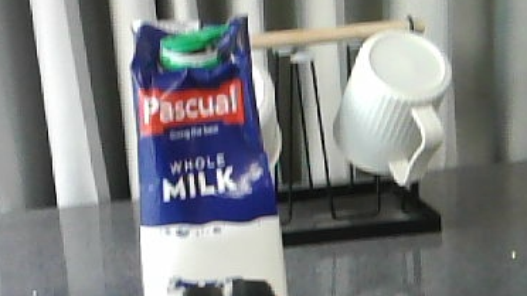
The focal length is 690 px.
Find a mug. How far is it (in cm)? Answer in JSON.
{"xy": [387, 128], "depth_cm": 55.8}
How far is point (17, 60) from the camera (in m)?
0.753
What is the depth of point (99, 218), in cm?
71.1
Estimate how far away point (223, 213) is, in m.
0.327
